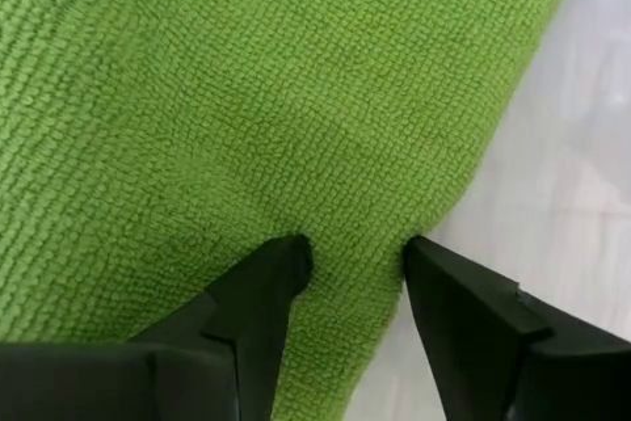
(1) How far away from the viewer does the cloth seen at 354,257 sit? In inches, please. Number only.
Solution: 4.5
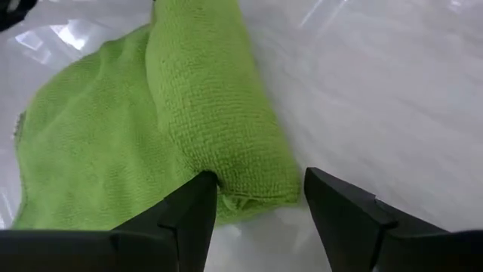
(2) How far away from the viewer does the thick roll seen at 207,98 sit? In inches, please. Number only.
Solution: 4.3
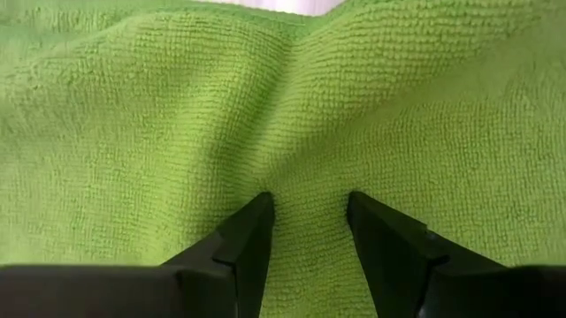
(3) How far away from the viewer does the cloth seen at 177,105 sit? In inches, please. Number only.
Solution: 4.5
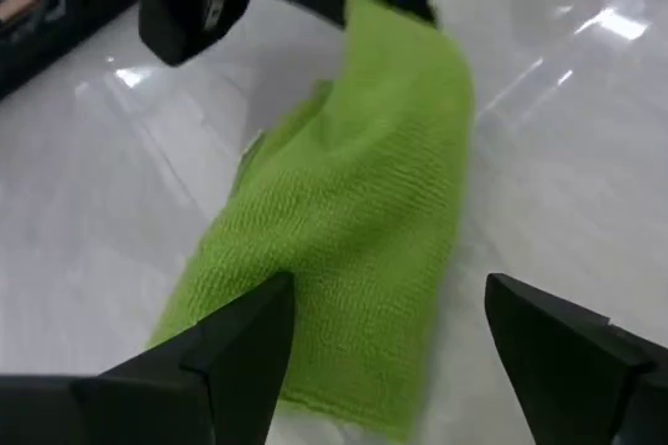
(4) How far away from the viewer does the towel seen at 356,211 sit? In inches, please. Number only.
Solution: 4.7
